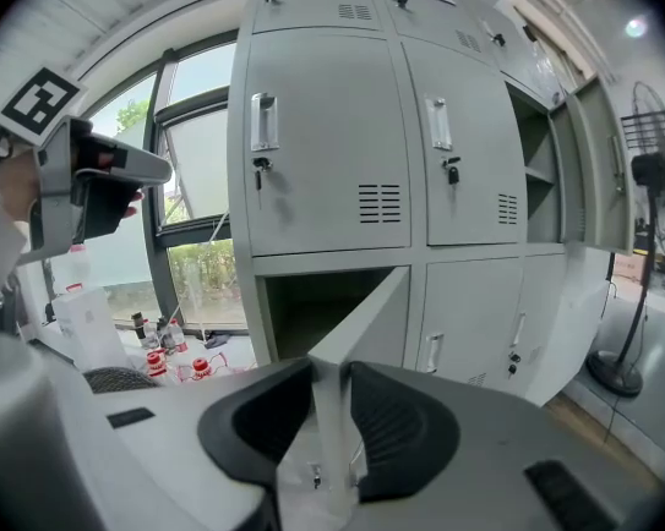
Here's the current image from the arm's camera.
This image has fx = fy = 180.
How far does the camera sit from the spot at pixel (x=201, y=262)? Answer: around 1.189 m
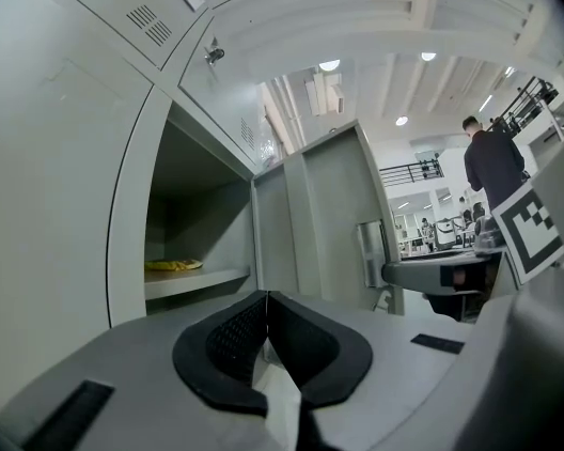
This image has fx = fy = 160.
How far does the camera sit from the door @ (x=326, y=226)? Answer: around 0.255 m
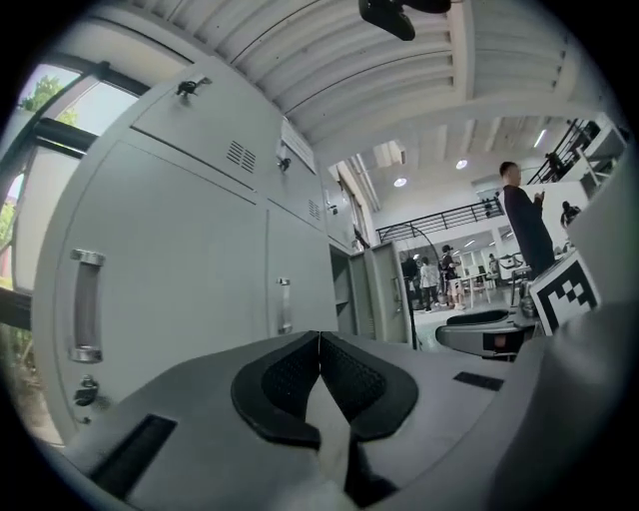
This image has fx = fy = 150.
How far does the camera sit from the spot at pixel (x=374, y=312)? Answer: around 0.608 m
